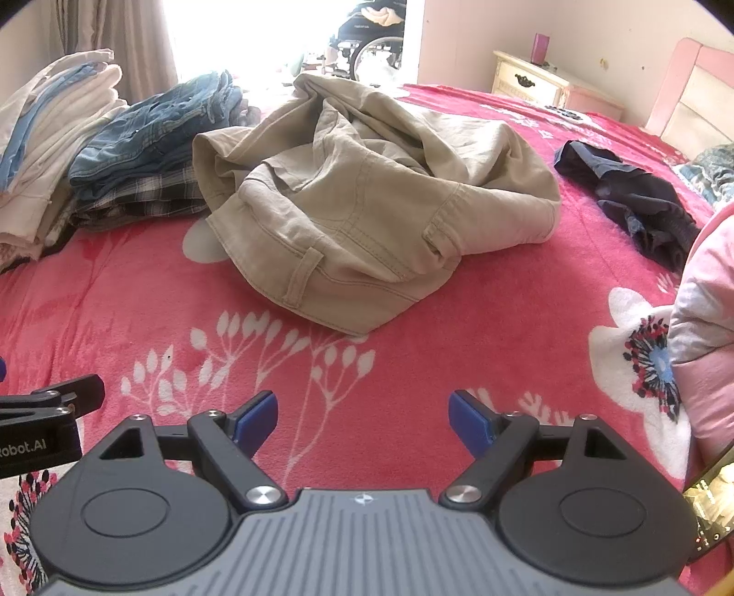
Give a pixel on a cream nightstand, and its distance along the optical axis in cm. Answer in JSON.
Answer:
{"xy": [537, 83], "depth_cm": 104.2}

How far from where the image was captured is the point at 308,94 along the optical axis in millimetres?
388

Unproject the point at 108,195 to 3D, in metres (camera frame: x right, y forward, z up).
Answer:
(-0.300, 0.302, 0.132)

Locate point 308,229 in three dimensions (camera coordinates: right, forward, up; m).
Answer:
(-0.041, 0.250, 0.058)

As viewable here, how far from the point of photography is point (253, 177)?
296mm

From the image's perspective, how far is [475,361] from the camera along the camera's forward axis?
25.5 centimetres

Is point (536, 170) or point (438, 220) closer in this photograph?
point (438, 220)

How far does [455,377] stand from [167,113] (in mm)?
422

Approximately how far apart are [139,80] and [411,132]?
156.9 cm

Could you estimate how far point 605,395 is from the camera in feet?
0.72

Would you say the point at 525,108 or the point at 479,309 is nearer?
the point at 479,309

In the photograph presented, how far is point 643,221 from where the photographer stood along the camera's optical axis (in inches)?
13.56

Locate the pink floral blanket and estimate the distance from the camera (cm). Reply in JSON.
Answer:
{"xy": [459, 330], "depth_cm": 27.6}

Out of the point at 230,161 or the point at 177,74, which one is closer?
the point at 230,161

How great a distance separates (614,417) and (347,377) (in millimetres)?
225

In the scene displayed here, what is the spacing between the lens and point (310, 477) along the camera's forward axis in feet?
0.68

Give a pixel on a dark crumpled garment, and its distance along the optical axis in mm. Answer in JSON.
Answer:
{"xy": [638, 197], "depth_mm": 346}

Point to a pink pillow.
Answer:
[707,330]

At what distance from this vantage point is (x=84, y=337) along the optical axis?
28.1cm

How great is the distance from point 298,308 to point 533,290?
0.706 feet

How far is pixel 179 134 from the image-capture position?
303mm
